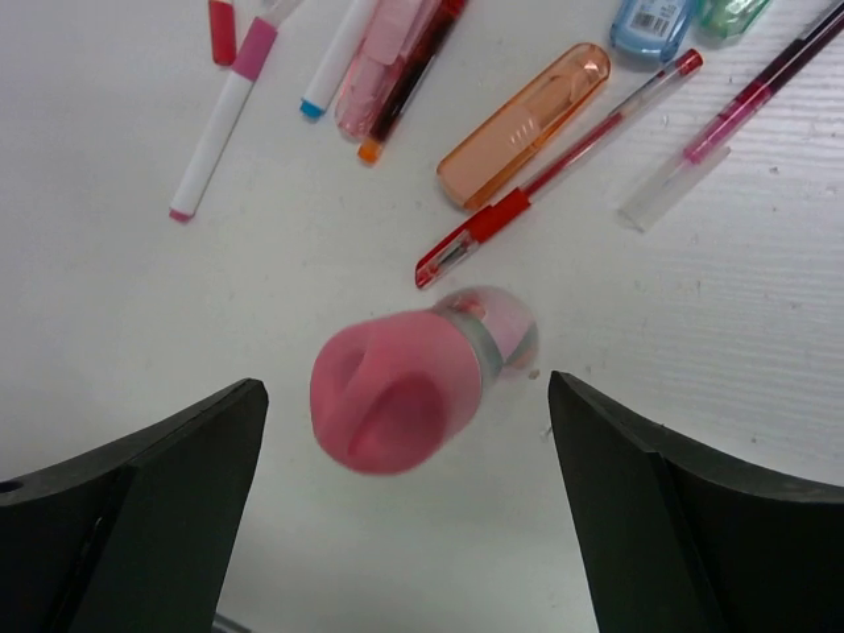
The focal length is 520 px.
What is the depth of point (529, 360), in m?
0.24
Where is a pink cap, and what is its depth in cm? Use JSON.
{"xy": [397, 388], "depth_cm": 12.6}
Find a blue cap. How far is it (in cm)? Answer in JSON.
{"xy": [311, 111], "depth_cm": 26.3}
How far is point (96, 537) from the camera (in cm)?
7.4
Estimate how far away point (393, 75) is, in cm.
24.3
